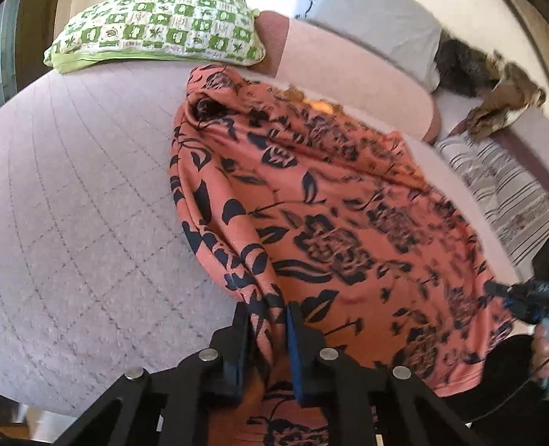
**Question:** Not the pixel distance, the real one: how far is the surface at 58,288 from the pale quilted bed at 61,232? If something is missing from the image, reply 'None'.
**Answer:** About 43 mm

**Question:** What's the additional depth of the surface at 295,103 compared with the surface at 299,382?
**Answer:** About 280 mm

